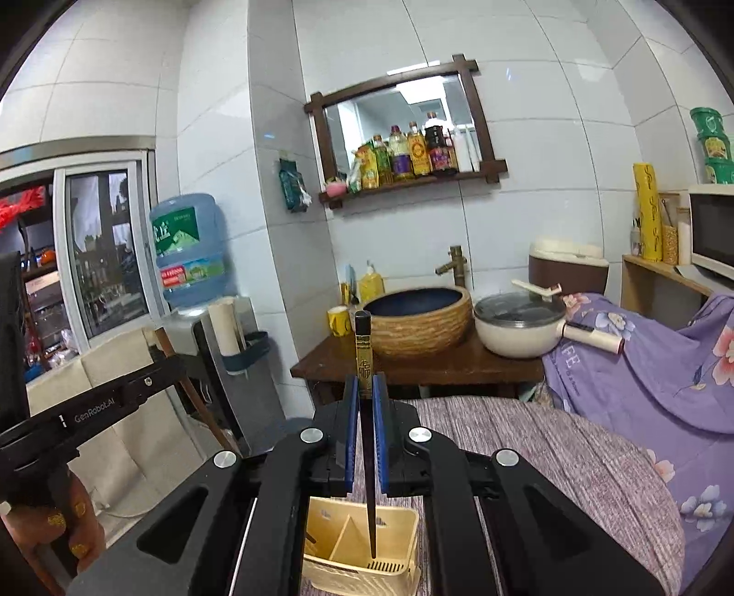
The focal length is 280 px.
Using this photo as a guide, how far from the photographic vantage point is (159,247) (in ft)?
2.477

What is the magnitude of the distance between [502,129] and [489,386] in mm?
954

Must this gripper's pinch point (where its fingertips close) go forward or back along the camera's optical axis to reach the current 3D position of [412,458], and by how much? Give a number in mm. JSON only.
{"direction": "back", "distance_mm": 58}

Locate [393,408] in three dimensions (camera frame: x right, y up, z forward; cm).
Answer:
(0.9, -3.5, 9.4)

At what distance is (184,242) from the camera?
2.526 feet

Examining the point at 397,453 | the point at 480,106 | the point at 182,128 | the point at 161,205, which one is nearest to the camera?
the point at 397,453

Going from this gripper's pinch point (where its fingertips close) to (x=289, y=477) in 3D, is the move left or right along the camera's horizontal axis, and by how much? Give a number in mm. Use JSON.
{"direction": "left", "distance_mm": 20}

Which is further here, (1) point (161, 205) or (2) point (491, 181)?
(2) point (491, 181)

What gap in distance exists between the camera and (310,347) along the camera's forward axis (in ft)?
3.533

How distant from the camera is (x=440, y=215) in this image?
3.471 ft

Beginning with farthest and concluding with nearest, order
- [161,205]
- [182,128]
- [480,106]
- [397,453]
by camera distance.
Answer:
[182,128]
[480,106]
[161,205]
[397,453]

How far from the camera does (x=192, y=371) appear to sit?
2.724 feet

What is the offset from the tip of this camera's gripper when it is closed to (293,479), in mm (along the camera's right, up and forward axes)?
(-19, -5, -72)

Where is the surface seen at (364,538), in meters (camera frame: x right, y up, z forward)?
(-0.002, -0.254, 0.236)

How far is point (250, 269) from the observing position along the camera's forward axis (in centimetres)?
95.9

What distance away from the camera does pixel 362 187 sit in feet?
3.430

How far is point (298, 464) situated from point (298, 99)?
142.2cm

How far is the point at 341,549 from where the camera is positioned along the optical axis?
20.7 centimetres

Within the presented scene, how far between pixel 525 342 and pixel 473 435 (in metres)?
0.311

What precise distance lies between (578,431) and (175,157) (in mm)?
1692

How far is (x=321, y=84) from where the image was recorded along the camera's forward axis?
102.3cm

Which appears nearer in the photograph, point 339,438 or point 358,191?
point 339,438

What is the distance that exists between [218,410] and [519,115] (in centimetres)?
160.5

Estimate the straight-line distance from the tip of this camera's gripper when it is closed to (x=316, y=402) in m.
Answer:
1.010

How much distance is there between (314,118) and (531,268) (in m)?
1.110

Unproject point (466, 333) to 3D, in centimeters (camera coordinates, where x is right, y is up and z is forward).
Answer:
(34.3, -8.4, 92.9)
